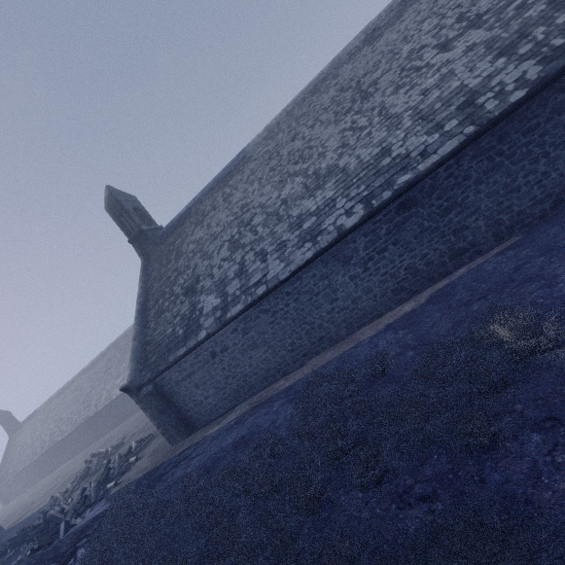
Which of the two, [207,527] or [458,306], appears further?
[458,306]

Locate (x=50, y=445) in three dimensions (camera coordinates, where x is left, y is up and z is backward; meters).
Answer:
(31.12, -21.86, -40.49)

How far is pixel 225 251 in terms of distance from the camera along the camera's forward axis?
13.0 meters

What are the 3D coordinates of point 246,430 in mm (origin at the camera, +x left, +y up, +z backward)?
(1076, -4389, -9101)

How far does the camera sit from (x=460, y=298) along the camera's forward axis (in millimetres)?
7509

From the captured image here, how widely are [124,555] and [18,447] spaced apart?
58.6 m

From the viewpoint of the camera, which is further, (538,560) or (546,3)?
(546,3)

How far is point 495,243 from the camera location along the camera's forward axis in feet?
28.6

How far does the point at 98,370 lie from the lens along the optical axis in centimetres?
4122

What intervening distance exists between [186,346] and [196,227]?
21.1ft

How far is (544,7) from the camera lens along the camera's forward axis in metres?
8.47

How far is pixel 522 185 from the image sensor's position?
27.2 ft

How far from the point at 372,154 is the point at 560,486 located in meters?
9.35

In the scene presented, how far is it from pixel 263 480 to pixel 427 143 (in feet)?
30.7

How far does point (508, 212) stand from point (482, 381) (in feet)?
20.3

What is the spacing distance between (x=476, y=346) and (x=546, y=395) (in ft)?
3.94

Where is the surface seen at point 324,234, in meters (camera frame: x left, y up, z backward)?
(-1.31, 1.50, -9.87)

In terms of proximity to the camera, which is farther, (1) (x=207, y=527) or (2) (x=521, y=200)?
(2) (x=521, y=200)

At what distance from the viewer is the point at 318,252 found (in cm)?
972

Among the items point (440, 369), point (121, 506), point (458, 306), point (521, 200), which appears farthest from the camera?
point (121, 506)

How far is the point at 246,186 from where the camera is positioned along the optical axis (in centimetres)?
1425

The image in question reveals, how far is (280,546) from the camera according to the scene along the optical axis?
3.92 metres

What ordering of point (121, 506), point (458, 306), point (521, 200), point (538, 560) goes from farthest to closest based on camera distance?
point (121, 506) → point (521, 200) → point (458, 306) → point (538, 560)
